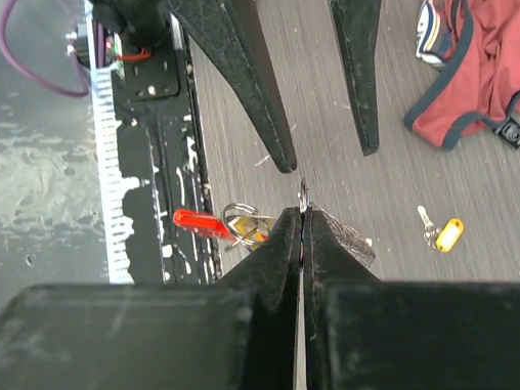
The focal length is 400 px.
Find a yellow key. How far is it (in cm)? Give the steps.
Position in the image: (453, 228)
Edge pixels: (439, 250), (460, 220)
Span in the image = √((460 - 439)² + (250 - 220)²) = 37 px
Physical span ≈ 4.8 cm
Distance = focal length × physical span / span in the image = 400 × 4.8 / 37 = 51.9 cm
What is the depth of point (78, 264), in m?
0.493
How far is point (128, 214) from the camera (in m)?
0.509
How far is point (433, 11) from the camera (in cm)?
56.8
